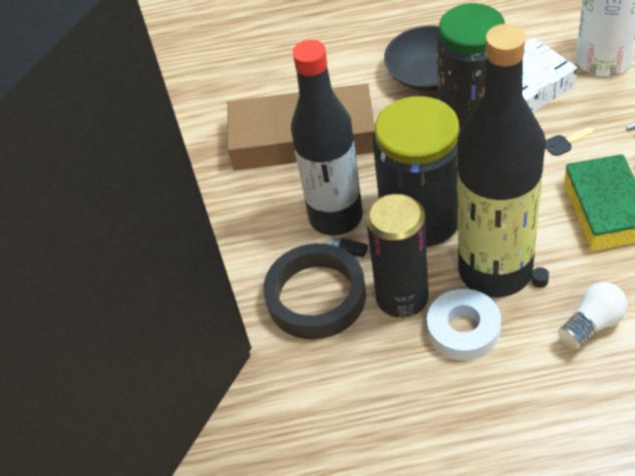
<question>Not the pixel distance, the real one: how far is the point at (527, 233) from the bottle at (324, 146), in m? Tell me briefly.</question>
<answer>distance from the point at (527, 233) to the bottle at (324, 146) is roughly 0.208 m</answer>
<question>Work out how far the point at (429, 44) is from the sponge at (608, 202). Give it in m. Tell me briefly.</question>
<answer>The estimated distance from the sponge at (608, 202) to the point at (429, 44) is 0.333 m.</answer>
<question>how far away is the sponge at (608, 202) from the camera in this shot
Give it in m. Tell me briefly.</question>
<answer>The depth of the sponge at (608, 202) is 0.961 m.</answer>
